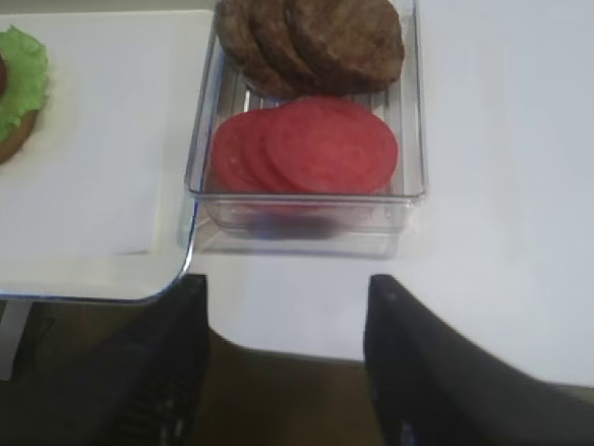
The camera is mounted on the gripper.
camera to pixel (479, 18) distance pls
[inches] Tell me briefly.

The camera sees pixel (479, 18) at a depth of 14 in.

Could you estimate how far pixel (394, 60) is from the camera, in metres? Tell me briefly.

The distance from the camera to pixel (394, 60) is 0.33 m.

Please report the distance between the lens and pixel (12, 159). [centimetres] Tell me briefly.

The estimated depth of pixel (12, 159) from the camera is 35 cm.

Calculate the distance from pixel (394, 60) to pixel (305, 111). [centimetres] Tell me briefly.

Pixel (394, 60) and pixel (305, 111) sit about 7 cm from each other.

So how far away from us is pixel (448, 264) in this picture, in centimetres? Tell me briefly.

Measured from the camera, pixel (448, 264) is 29 cm away.

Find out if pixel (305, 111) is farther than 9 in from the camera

Yes

